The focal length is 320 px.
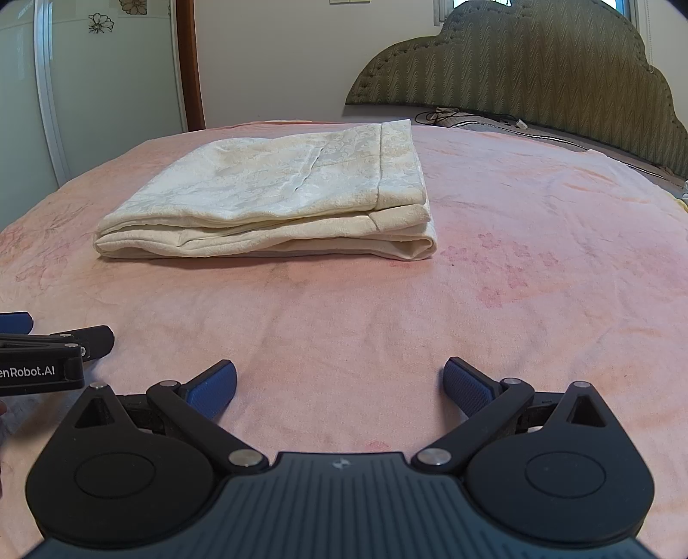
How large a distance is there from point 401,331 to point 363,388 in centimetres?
4.1

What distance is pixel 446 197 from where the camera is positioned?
0.306 meters

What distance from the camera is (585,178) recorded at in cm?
40.3

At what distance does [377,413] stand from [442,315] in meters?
0.073

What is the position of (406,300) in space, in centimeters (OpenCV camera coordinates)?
(3.6, 0.6, 18.9)

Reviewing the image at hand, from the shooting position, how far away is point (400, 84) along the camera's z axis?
1144 millimetres

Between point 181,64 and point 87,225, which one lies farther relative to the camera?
point 181,64

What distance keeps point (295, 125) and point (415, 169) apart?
45.7 centimetres

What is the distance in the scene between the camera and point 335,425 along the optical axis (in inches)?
4.98

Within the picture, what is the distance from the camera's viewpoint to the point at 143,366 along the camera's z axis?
145 millimetres

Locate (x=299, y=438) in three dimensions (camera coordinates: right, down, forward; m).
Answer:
(-0.019, 0.061, 0.121)

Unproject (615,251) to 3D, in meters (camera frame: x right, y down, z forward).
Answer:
(0.267, -0.038, 0.234)

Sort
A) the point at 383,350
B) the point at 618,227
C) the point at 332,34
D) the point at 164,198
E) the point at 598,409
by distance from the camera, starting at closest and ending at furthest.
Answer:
the point at 598,409 → the point at 383,350 → the point at 164,198 → the point at 618,227 → the point at 332,34

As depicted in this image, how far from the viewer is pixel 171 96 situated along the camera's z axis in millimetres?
1113

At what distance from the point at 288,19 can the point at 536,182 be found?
4.288 feet

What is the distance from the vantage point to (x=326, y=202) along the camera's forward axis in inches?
8.29

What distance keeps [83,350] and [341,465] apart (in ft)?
0.483

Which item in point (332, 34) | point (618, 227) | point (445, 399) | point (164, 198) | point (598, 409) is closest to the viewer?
point (598, 409)

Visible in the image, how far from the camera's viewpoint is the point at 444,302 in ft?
0.612

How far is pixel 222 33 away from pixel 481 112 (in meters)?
1.231

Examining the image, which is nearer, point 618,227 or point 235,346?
point 235,346

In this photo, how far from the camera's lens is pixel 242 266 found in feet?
0.707

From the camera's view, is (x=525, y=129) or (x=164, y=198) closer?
(x=164, y=198)
